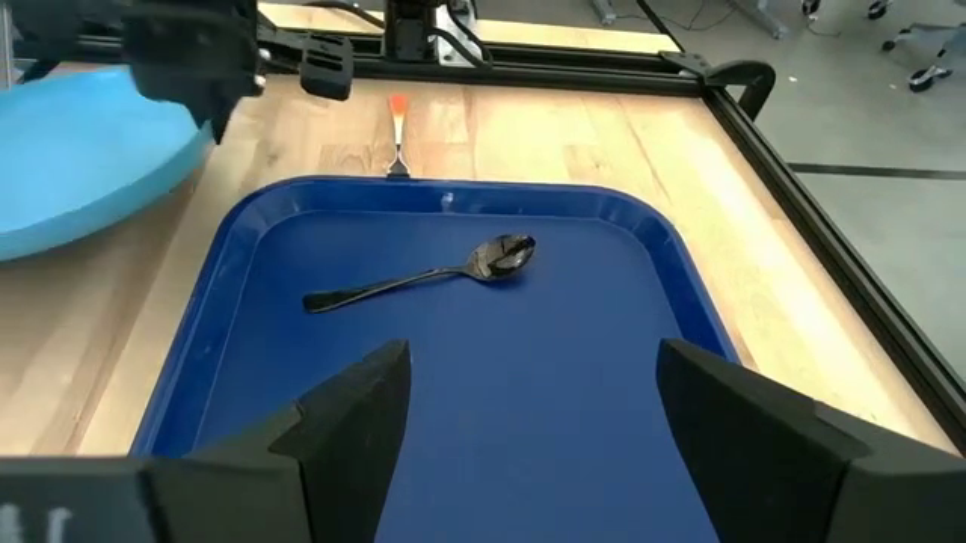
Along the approach axis, how far is the spoon at 501,257 ahead of the jaws?

25.7 cm

